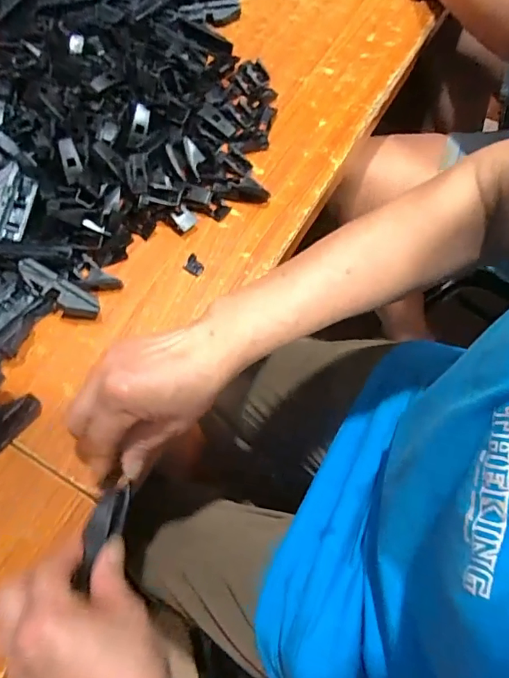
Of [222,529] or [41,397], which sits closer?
[41,397]

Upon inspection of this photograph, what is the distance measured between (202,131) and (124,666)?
1.471 ft

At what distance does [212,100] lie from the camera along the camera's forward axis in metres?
0.501

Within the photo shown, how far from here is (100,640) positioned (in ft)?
0.845

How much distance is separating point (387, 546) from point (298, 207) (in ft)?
1.017

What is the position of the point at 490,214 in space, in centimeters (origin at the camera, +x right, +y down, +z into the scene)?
(15.1, -8.0, 30.5)

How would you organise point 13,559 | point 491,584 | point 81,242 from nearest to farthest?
point 491,584
point 13,559
point 81,242

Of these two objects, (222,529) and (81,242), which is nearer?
(81,242)

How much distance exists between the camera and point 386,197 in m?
0.611

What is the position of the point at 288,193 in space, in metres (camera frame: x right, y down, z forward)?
(0.033, -0.142, 0.467)

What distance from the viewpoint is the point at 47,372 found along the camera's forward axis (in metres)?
0.400

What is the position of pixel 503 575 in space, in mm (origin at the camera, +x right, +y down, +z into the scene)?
(115, 109, 220)

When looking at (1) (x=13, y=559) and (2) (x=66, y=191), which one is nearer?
(1) (x=13, y=559)

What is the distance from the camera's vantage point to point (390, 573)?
1.188ft

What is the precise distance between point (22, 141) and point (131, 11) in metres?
0.199

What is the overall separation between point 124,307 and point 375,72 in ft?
1.245

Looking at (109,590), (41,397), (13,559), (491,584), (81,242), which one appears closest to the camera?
(491,584)

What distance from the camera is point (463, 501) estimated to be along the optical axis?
0.267m

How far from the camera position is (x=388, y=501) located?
396 millimetres

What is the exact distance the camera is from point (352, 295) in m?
0.330

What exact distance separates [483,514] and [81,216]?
38.5 centimetres

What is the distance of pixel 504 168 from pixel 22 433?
39.6cm

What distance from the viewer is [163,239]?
45.1 cm
